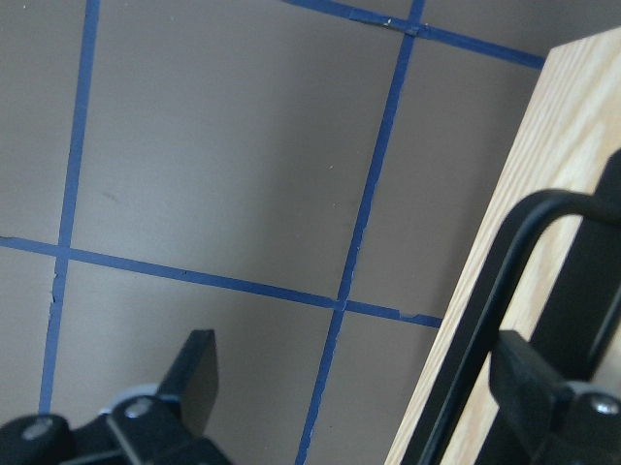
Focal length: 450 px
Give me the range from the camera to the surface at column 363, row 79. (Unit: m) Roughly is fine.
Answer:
around 0.36m
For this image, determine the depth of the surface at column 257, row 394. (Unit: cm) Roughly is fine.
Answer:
around 42cm
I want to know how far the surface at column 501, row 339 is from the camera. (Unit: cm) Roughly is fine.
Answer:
around 14cm
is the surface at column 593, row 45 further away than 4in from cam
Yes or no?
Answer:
yes
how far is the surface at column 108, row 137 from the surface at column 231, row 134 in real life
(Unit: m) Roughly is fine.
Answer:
around 0.10m
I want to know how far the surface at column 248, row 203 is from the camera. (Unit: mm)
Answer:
around 379mm
